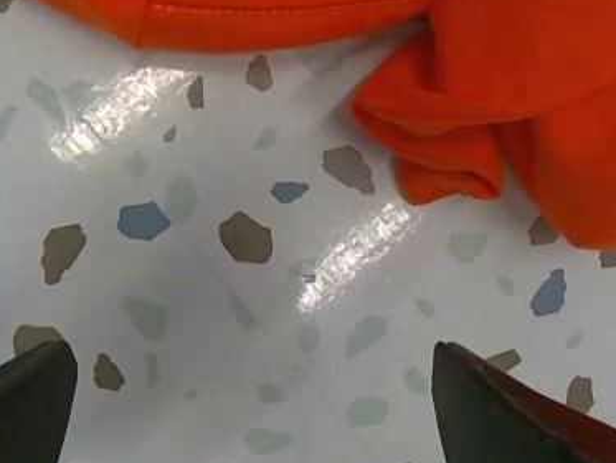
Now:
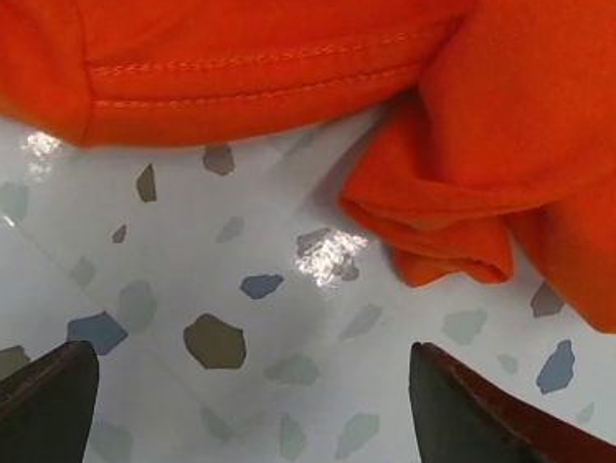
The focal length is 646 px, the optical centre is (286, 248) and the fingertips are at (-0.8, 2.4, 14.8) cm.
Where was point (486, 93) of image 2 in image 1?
[488, 15]
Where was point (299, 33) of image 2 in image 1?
out of view
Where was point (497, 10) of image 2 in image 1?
out of view
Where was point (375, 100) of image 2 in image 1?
[391, 23]
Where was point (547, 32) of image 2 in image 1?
out of view
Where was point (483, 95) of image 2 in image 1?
[485, 16]
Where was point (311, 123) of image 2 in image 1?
[335, 40]
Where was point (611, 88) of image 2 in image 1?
[597, 18]
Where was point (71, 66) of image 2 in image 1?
out of view
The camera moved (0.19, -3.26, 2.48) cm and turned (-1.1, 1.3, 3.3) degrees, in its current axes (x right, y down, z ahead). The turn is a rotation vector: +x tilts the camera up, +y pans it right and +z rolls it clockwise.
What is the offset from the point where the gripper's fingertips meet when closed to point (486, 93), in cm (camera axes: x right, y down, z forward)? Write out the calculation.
In image 1: (488, 15)
Lens distortion: small
Without the rotation = (488, 15) rotated by (1.1, -1.3, -3.3) degrees = (459, -8)
Parallax in y = -8 - 93 = -101 px
Pixels from centre = -8 - 248 = -256 px
Depth = (focal length * move down - pixels from centre * move ahead) / parallax = (646 * (-3.26) - (-256) * 2.48) / (-101) = (-2105.96 - (-634.88)) / (-101) = -1471.08 / (-101) = 14.6 cm
Right of the camera = (x - centre x) * depth / focal length = (486 - 286) * 14.6 / 646 = 4.5 cm
Down from the camera = (y - centre y) * depth / focal length = (93 - 248) * 14.6 / 646 = -3.5 cm
Offset = (right, down, depth) - fingertips = (4.5, -3.5, 14.6) - (-0.8, 2.4, 14.8) = (5.3, -5.9, -0.2) cm
Is that point where the fingertips would close? no
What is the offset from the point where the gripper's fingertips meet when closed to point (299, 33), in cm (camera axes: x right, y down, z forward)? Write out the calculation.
In image 1: out of view, so can't triangulate
Depth by eye: about 15.6 cm
Right of the camera = (x - centre x) * depth / focal length = (299 - 286) * 15.6 / 646 = 0.3 cm
Down from the camera = (y - centre y) * depth / focal length = (33 - 248) * 15.6 / 646 = -5.2 cm
Offset = (right, down, depth) - fingertips = (0.3, -5.2, 15.6) - (-0.8, 2.4, 14.8) = (1.1, -7.6, 0.8) cm
Is that point where the fingertips would close? no
